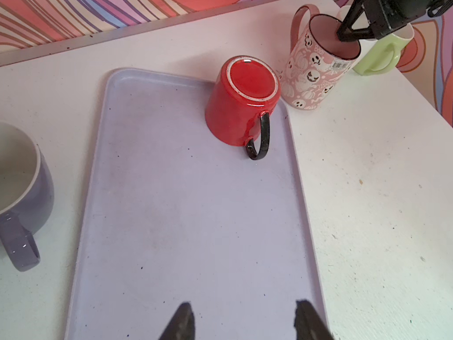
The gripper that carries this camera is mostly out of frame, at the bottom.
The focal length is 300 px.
**Horizontal alignment with the lavender plastic tray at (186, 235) requires moving which way, left or right?**
left

**Horizontal alignment with the pink ghost-printed ceramic mug at (311, 76) requires moving which way, left or right?**
right

**Is the red ceramic mug at (239, 112) on the gripper's line, within 2 cm?**
no

**How far past the fingertips, in the pointing direction, is the red ceramic mug at (239, 112) in centimetres?**
roughly 29.1 cm

**how far in front of the tool tip is the lavender plastic tray, along the approach
Report lengths in centimetres.**
roughly 20.6 cm

